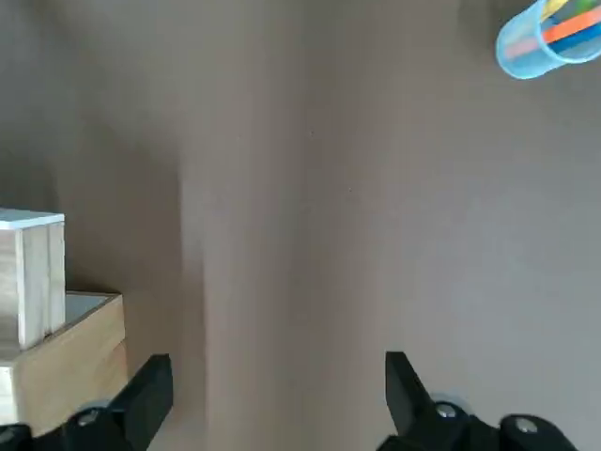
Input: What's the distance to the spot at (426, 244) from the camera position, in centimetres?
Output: 53
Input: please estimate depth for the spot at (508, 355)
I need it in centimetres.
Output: 55
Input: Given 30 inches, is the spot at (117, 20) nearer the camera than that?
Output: Yes
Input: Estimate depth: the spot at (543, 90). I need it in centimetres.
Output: 48
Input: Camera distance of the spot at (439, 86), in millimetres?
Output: 487
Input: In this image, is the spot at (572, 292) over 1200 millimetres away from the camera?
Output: No
